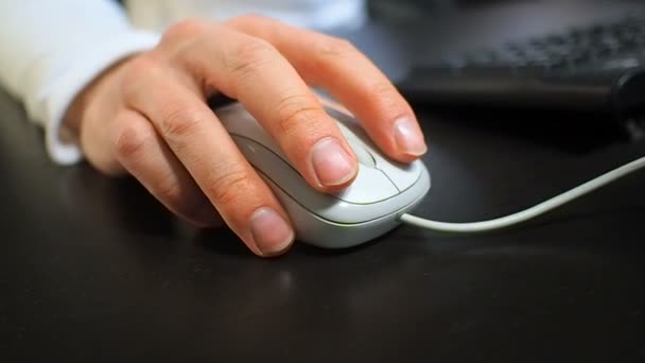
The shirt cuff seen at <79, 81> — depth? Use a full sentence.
Seen from the camera, the shirt cuff seen at <79, 81> lies at a depth of 19.1 in.
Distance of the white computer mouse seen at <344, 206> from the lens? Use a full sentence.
The camera sees the white computer mouse seen at <344, 206> at a depth of 13.6 in.
